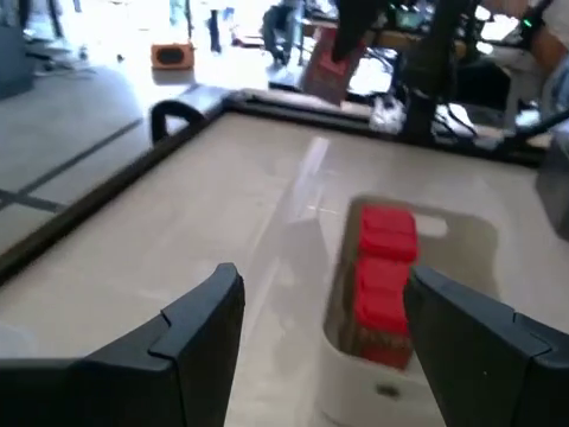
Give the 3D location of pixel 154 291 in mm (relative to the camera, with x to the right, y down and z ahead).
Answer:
(-121, 73, 357)

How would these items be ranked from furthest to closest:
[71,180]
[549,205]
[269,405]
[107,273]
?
[71,180] → [549,205] → [107,273] → [269,405]

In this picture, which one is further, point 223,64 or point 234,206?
point 223,64

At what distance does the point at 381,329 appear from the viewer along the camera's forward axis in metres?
0.237

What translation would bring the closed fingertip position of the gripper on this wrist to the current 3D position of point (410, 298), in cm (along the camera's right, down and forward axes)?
(2.2, 0.1, -1.2)

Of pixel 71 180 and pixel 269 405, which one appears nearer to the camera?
pixel 269 405

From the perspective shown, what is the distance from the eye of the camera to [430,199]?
53.6 centimetres

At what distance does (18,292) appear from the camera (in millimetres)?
343

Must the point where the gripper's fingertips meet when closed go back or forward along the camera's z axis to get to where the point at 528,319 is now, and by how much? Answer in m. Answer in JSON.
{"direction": "back", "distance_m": 0.039}

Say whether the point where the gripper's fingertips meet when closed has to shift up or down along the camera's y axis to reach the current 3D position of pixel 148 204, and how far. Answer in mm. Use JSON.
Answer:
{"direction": "up", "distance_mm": 31}

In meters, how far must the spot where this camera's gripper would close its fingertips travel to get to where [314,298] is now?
0.263

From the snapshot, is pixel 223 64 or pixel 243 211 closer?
pixel 243 211

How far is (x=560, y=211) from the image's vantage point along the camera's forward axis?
19.10 inches

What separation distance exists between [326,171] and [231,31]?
10.567 feet

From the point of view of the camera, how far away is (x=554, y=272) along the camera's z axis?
424 millimetres

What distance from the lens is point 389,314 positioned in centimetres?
23.7

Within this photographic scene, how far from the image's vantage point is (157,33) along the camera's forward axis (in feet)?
12.052

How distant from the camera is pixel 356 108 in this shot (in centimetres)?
82.5

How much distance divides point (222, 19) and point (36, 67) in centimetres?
182.3

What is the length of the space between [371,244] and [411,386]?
0.366ft

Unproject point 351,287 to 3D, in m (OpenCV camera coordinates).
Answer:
(0.051, 0.057, 0.293)

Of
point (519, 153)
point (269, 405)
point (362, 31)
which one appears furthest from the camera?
point (519, 153)

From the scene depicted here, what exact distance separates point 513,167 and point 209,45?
339.6cm

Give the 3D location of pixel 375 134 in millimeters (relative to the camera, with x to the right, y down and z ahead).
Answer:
(166, -144, 704)

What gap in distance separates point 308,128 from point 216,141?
180 millimetres

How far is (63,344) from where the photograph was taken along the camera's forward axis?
0.303m

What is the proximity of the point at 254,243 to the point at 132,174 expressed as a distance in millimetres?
209
